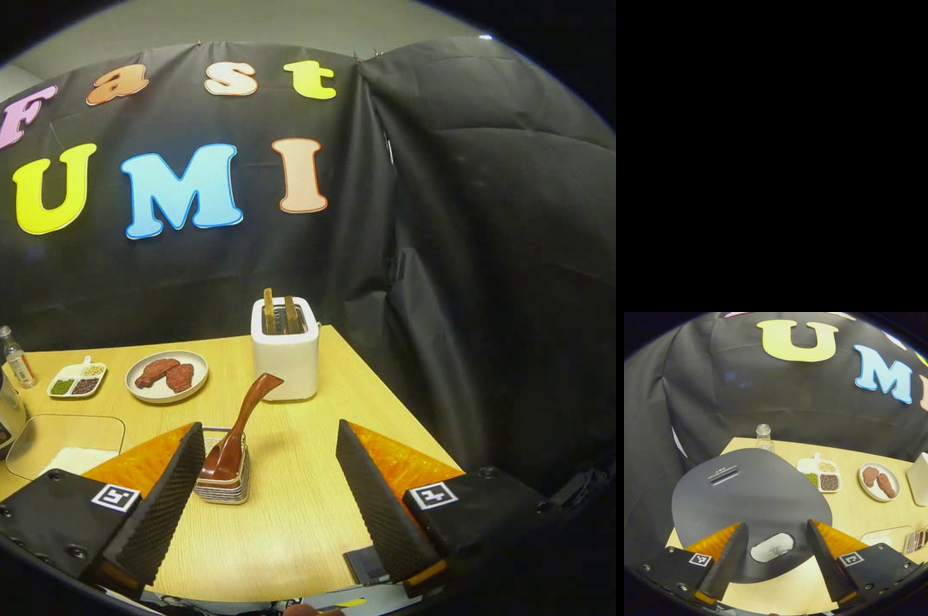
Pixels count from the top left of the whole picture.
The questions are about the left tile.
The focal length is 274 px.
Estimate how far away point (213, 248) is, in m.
0.783
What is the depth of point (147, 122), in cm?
57.2
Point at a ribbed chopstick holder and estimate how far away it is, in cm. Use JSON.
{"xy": [223, 490], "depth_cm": 26.9}
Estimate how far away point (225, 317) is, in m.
0.862
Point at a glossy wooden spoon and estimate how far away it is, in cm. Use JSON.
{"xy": [241, 427], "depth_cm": 31.6}
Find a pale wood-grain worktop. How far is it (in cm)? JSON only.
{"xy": [285, 522], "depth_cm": 25.6}
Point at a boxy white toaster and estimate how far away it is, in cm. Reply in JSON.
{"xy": [285, 350], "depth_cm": 46.5}
